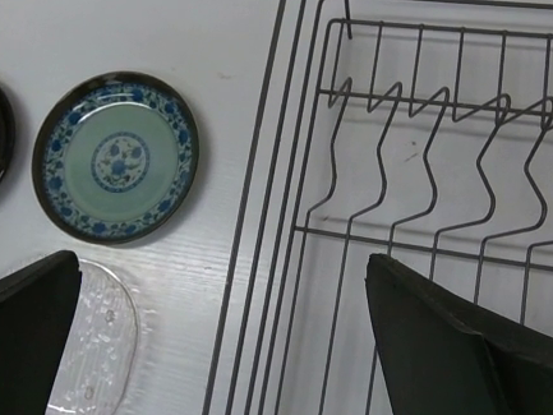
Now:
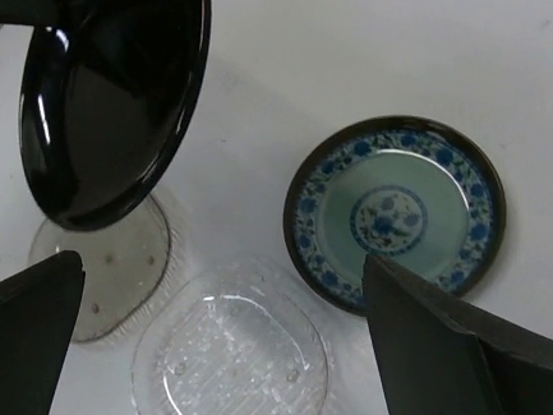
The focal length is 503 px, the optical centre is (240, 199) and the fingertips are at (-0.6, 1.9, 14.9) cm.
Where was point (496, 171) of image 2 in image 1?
[174, 90]
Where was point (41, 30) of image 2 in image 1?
out of view
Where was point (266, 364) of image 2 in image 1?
[86, 321]
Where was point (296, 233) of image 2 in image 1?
[56, 207]
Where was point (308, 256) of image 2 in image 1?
[74, 220]
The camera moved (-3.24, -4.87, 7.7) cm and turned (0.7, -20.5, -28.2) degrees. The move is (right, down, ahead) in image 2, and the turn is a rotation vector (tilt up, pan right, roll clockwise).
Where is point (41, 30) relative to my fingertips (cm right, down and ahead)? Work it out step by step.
Same point in image 1: out of view, so can't triangulate
Estimated depth ≈ 27.6 cm
Right of the camera ≈ -11.0 cm
Down from the camera ≈ -9.4 cm
Offset = (right, down, depth) − fingertips = (-11.0, -9.4, 27.6) − (-0.6, 1.9, 14.9) = (-10.4, -11.3, 12.7) cm
Would the fingertips close on that exact spot? no
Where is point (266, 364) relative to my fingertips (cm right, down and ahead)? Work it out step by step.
Same point in image 1: (86, 321)
Lens distortion: small
With the camera's turn undone = (86, 321) rotated by (-0.7, 20.5, 28.2) degrees = (225, 280)
Disparity in y = 280 − 364 = -84 px
Pixels from centre = 280 − 199 = 81 px
Depth = (focal length × move down − pixels from centre × move ahead) ÷ disparity = (503 × (-4.87) − 81 × 7.7) ÷ (-84) = (-2449.61 − 623.7) ÷ (-84) = -3073.31 ÷ (-84) = 36.6 cm
Right of the camera = (x − centre x) × depth ÷ focal length = (266 − 240) × 36.6 ÷ 503 = 1.9 cm
Down from the camera = (y − centre y) × depth ÷ focal length = (364 − 199) × 36.6 ÷ 503 = 12.0 cm
Offset = (right, down, depth) − fingertips = (1.9, 12.0, 36.6) − (-0.6, 1.9, 14.9) = (2.5, 10.1, 21.7) cm
Would the fingertips close on that exact spot? no
